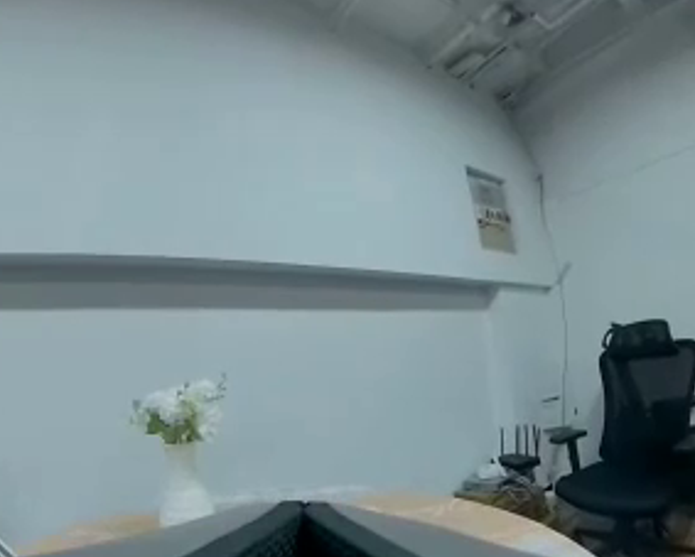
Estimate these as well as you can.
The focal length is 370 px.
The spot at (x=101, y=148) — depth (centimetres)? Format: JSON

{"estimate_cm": 110.1}

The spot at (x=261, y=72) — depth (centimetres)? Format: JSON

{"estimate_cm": 156.0}

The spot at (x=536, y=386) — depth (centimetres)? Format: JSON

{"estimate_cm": 218.7}

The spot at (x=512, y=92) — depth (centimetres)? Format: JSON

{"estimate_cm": 268.7}

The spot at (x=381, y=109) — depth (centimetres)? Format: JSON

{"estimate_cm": 192.9}

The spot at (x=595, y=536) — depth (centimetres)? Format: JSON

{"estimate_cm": 131.9}

